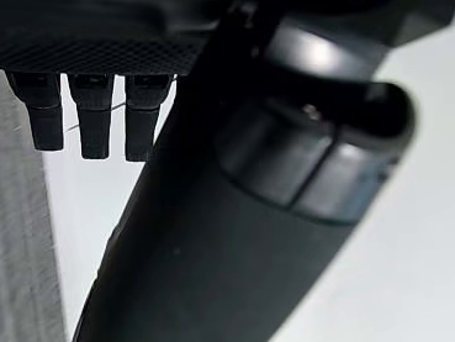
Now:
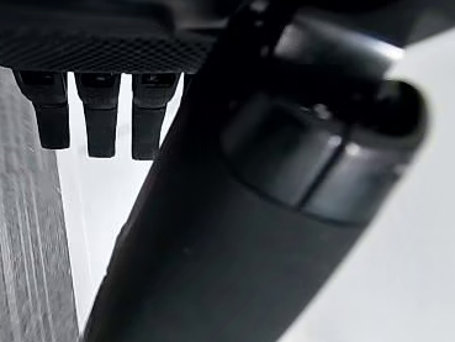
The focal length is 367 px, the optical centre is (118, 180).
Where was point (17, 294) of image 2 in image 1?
[7, 267]
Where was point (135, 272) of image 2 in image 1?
on the gripper
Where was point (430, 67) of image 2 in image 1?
hidden
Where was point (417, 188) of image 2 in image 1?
hidden
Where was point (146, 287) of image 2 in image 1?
on the gripper
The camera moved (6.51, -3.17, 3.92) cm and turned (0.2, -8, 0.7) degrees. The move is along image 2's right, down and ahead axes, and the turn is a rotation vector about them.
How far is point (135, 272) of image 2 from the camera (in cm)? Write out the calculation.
Same point in image 1: it moves with the camera, so can't triangulate
Depth by eye ≈ 5.6 cm
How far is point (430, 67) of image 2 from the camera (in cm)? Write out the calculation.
Same point in image 1: hidden, so can't triangulate
Depth by eye ≈ 16.1 cm
